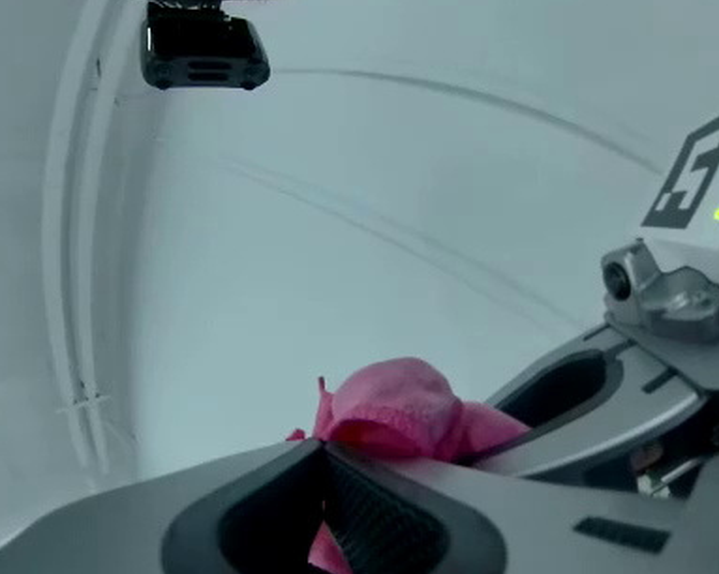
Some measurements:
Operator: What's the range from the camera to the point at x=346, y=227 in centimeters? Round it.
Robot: Close to 63 cm.
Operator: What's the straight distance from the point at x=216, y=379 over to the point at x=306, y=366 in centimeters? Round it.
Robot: They're about 50 cm apart.
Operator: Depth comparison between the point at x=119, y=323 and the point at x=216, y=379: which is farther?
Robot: The point at x=119, y=323, it's more distant.
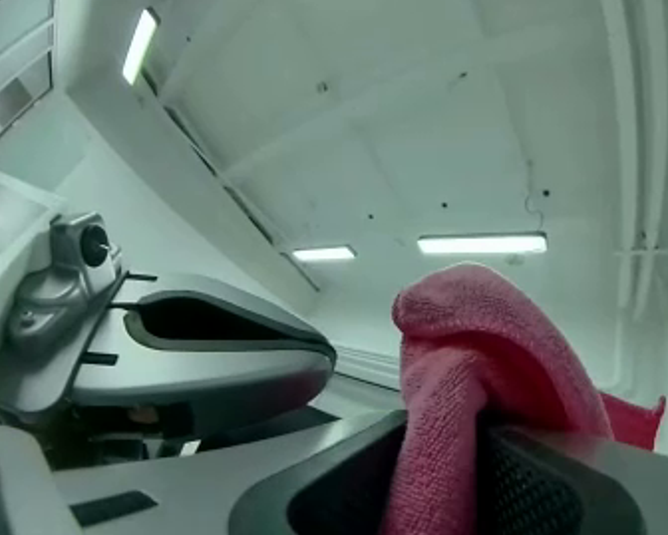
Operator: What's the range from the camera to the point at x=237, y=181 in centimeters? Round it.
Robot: Close to 461 cm.
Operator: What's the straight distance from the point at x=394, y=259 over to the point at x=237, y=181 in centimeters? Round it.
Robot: They're about 261 cm apart.
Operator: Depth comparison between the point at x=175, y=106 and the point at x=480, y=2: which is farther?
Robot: The point at x=175, y=106, it's more distant.
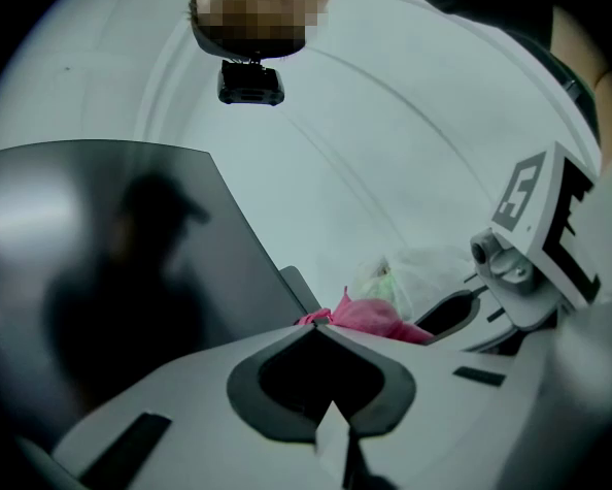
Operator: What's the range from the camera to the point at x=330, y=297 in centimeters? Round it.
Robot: Close to 59 cm.
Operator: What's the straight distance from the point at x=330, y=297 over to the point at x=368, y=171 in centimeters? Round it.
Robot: They're about 47 cm apart.
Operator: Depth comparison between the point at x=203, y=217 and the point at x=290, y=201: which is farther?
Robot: The point at x=290, y=201, it's more distant.
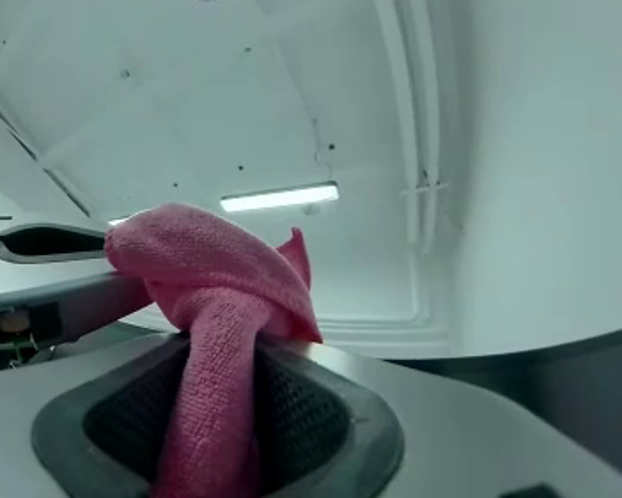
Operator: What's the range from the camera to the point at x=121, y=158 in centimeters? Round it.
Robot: Close to 273 cm.
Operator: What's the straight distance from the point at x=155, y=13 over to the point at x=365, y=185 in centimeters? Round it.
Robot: They're about 263 cm apart.
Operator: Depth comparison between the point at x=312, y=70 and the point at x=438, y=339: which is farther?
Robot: The point at x=438, y=339, it's more distant.
